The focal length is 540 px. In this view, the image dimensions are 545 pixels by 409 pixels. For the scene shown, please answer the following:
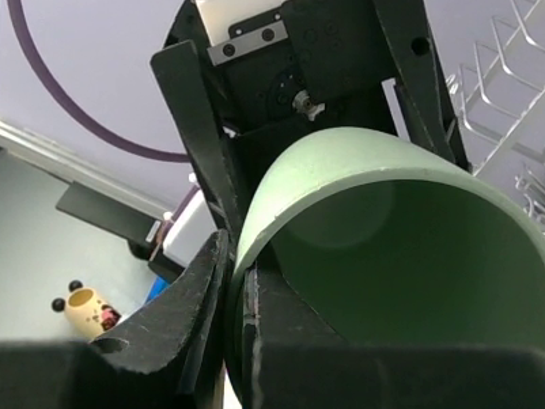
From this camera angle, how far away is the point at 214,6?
26.5 cm

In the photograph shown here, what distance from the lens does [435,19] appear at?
2.201 feet

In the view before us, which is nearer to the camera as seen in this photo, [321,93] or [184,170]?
[321,93]

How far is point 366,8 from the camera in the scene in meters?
0.23

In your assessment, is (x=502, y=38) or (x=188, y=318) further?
(x=502, y=38)

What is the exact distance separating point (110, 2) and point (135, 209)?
39.7 cm

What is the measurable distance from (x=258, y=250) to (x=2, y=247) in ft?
12.61

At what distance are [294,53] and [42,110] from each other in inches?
29.45

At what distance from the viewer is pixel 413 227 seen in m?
0.18

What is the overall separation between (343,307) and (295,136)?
101mm

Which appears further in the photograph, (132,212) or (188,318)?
(132,212)

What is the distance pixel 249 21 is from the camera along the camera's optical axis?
0.854ft

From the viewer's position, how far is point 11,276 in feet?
11.12

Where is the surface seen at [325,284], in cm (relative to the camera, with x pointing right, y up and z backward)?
(1.8, -2.8, -18.8)

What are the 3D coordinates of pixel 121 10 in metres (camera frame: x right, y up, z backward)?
(-0.213, 0.274, -0.733)

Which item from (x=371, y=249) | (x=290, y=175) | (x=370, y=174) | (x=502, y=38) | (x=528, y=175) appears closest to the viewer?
(x=370, y=174)

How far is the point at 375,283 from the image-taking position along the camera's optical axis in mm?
184

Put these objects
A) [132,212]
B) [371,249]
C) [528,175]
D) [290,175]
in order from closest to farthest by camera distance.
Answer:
[290,175]
[371,249]
[528,175]
[132,212]

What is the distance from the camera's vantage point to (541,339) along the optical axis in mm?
126

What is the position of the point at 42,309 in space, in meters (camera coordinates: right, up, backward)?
(-1.419, -0.645, -3.287)

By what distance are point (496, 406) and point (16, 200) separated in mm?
4142

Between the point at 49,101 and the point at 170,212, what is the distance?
27.3cm

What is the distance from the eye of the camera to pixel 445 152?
19.4 cm
